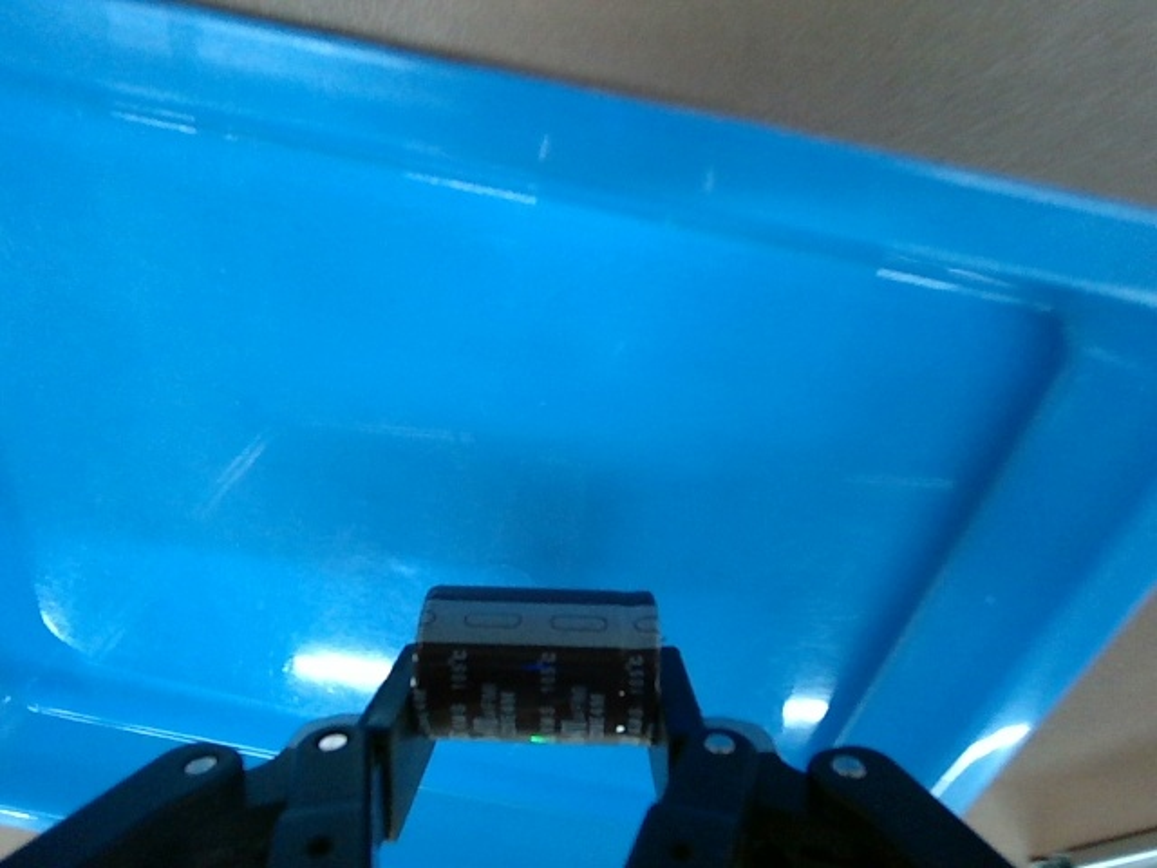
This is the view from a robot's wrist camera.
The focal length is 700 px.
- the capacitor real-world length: 48 millimeters.
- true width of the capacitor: 31 millimeters.
